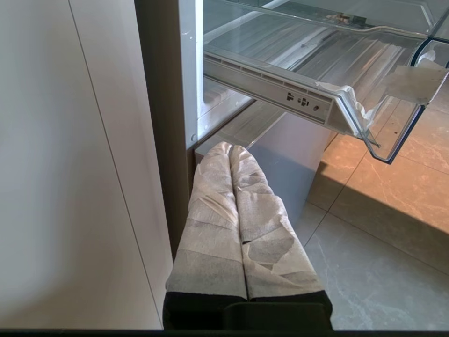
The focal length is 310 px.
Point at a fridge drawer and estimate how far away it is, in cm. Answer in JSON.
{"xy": [288, 54], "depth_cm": 52.8}
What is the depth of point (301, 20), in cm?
64.9
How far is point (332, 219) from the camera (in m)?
1.331
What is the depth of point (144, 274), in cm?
56.1
